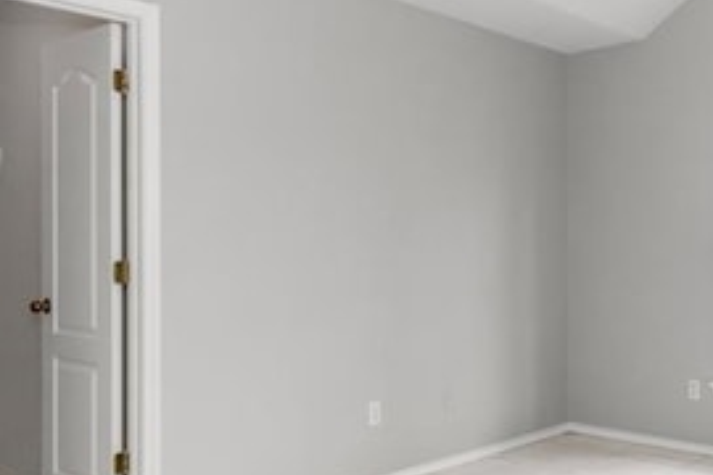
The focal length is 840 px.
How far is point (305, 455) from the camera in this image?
4.15 metres

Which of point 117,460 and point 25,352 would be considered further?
point 25,352

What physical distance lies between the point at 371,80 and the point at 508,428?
229cm

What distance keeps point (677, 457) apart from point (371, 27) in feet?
9.76

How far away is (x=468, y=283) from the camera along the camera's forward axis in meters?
4.90

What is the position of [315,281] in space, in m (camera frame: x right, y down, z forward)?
(-0.17, 0.21, 4.19)

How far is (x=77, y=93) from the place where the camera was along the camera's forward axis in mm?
3976

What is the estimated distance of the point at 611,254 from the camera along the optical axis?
5.19m

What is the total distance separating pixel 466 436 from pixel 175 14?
2.76 meters

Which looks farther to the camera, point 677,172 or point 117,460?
point 677,172

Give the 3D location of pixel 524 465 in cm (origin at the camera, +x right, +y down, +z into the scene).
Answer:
(96, 130, 469)

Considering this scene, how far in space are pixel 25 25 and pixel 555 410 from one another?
3818 mm

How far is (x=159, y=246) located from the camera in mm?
3712

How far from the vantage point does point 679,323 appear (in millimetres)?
4811

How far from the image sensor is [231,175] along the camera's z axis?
391 cm

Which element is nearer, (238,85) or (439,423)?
(238,85)

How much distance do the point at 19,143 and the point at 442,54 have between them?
2290mm

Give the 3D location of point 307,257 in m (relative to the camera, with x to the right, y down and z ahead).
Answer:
(-0.20, 0.09, 4.16)

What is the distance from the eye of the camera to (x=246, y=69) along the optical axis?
395 centimetres

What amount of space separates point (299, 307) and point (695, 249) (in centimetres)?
236

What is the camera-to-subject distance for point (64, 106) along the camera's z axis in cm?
409
